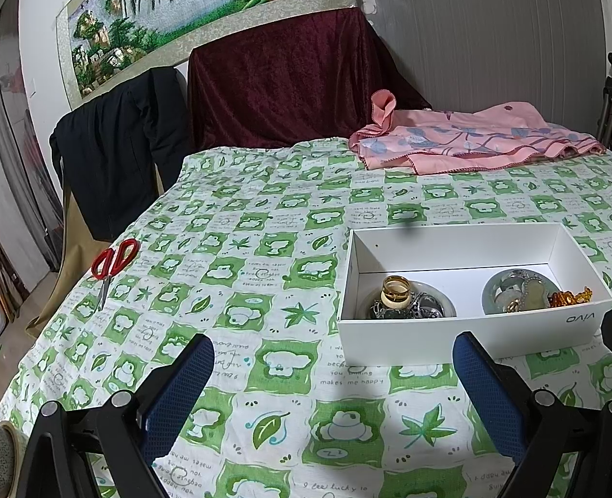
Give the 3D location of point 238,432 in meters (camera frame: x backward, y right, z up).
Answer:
(-0.155, -0.044, -0.112)

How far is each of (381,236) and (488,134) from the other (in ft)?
1.33

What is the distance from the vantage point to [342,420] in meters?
0.15

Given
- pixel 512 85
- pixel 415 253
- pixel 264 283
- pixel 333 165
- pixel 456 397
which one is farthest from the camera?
pixel 512 85

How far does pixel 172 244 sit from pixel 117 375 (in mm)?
203

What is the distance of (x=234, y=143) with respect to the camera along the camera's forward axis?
25.04 inches

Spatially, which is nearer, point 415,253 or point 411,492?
point 411,492

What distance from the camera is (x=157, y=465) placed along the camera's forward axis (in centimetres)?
13.6

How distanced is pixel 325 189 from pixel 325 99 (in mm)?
273

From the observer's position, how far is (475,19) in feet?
1.66

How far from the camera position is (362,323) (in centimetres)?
15.4

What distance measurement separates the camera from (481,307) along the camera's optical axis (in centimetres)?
19.0

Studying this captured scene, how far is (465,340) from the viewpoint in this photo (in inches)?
3.48

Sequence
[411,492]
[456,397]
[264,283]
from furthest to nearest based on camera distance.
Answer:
1. [264,283]
2. [456,397]
3. [411,492]

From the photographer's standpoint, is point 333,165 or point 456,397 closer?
point 456,397

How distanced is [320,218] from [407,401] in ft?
0.76

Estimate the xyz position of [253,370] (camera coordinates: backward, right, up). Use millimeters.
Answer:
(-192, -38, -83)

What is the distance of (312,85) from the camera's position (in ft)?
1.79

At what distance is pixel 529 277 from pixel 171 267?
1.167 feet

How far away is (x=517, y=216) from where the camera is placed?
270 mm

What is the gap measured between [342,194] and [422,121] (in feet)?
1.28

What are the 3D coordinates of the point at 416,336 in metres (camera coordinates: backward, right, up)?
(-0.152, 0.061, -0.049)

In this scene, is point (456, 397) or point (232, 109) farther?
point (232, 109)
